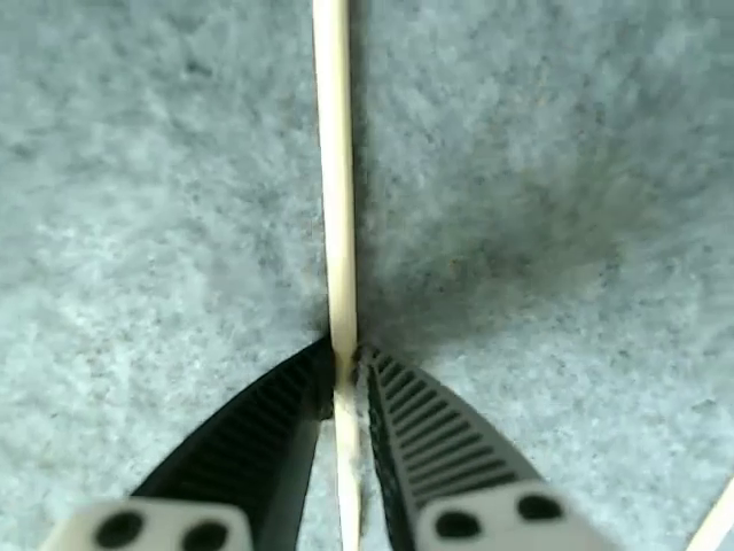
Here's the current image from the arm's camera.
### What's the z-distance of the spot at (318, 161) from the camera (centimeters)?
Approximately 8.9 cm

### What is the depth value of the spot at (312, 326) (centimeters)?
Approximately 10.4 cm

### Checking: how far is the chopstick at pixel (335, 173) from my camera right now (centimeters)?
Approximately 8.9 cm

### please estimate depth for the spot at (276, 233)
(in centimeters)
Approximately 9.5 cm

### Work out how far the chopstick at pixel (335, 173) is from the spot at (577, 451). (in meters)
Approximately 0.091 m

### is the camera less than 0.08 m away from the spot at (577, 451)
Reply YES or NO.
NO

